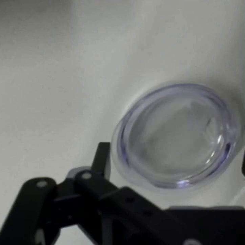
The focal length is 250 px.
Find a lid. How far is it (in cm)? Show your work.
Pixel: (175, 136)
Edges: (117, 163), (233, 111)
Size in the image = sqrt((233 - 117)^2 + (163 - 111)^2) = 127 px
Physical size ≈ 8.9 cm
Depth = focal length * physical size / size in the image = 250 * 8.9 / 127 = 17.5 cm
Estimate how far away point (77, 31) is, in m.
0.144
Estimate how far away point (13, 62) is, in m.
0.150
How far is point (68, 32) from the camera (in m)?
0.144
